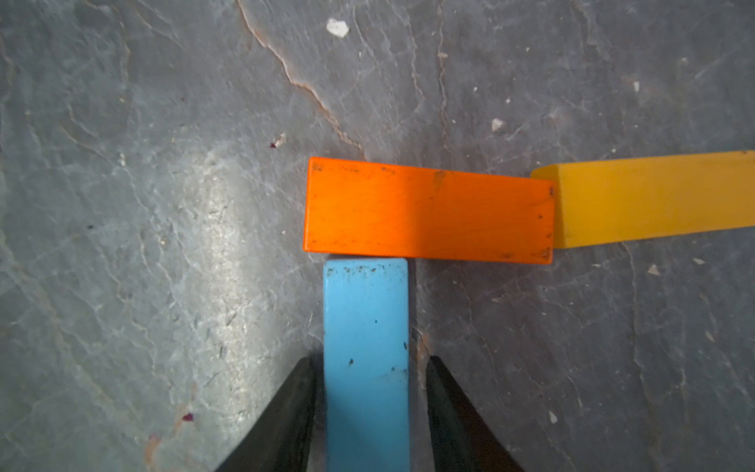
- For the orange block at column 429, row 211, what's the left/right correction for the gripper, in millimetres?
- 19 millimetres right
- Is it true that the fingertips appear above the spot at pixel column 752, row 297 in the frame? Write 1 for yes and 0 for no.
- 0
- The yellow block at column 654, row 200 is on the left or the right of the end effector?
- right
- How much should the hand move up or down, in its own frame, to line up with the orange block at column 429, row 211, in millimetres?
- 52 millimetres up
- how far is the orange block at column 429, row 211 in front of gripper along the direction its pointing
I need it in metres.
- 0.022 metres
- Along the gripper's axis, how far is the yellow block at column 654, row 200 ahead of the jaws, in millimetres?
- 35 millimetres
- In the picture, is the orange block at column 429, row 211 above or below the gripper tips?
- above
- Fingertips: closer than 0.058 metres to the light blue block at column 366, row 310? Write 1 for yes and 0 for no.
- 1
